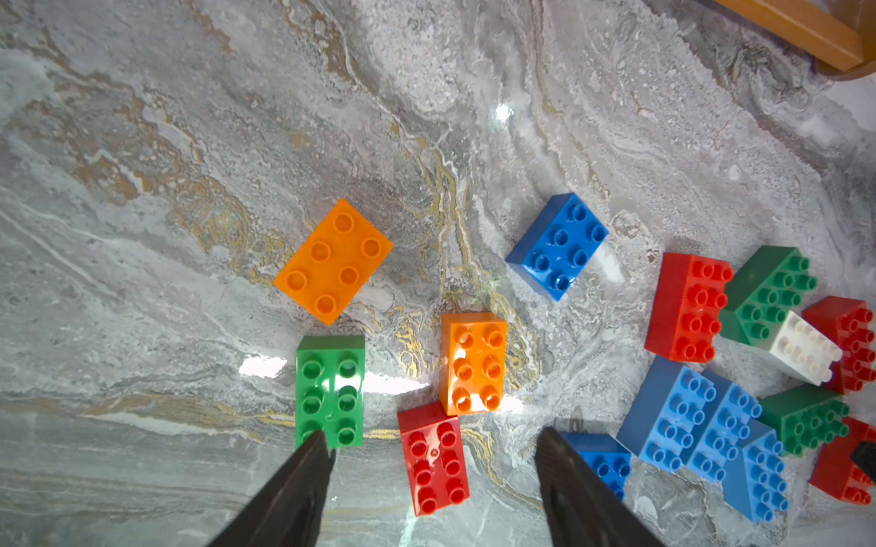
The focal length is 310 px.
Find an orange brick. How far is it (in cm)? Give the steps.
Location: (472, 363)
Endpoints: (442, 363), (505, 365)
Size in pixels = √((505 - 442)² + (365 - 363)²) = 63 px
Physical size ≈ 3.3 cm
Depth = focal length · physical size / size in pixels = 310 · 3.3 / 63 = 16.2 cm
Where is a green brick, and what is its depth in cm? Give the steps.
Location: (330, 391)
Endpoints: (295, 392), (362, 392)
Size in pixels = 362 - 295 = 67 px
Physical size ≈ 3.1 cm
Depth = focal length · physical size / size in pixels = 310 · 3.1 / 67 = 14.3 cm
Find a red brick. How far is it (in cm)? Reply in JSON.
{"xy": [434, 459], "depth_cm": 16.6}
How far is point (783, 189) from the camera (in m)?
0.224
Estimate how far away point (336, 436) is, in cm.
14.8
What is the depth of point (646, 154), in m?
0.195
